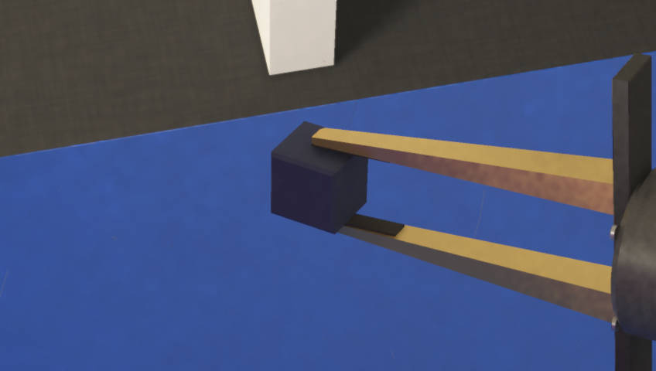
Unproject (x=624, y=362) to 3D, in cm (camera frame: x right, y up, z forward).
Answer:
(9.7, -5.8, 72.0)

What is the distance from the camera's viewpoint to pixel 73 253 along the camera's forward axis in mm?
871

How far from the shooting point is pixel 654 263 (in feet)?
2.214

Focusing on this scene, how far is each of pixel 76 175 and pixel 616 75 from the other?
291mm

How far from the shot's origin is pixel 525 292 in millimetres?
730

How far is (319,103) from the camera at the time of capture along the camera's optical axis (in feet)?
6.539

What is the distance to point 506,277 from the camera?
2.401 feet

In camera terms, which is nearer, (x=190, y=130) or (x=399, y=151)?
(x=399, y=151)

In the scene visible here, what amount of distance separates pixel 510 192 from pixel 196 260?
0.423 feet

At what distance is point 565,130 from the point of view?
0.906 m

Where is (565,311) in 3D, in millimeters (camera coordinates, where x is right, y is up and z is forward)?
(92, -49, 862)

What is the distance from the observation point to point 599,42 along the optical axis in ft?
6.677

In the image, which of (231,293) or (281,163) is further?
(231,293)

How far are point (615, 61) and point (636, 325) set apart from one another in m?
0.255

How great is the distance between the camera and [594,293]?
28.15 inches

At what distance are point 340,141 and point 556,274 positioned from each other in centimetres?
8.5

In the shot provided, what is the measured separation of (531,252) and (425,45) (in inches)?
51.26

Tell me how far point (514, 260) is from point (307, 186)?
74 mm

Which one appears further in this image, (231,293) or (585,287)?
(231,293)

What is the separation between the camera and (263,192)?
34.93 inches

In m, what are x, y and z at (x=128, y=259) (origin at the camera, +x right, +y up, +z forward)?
(-0.079, -0.029, 0.870)
